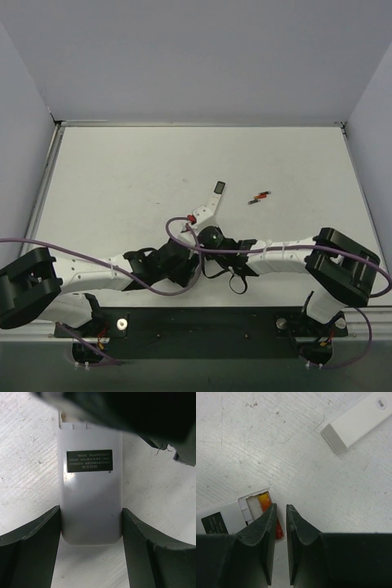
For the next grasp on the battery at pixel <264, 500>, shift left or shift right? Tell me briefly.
Left.

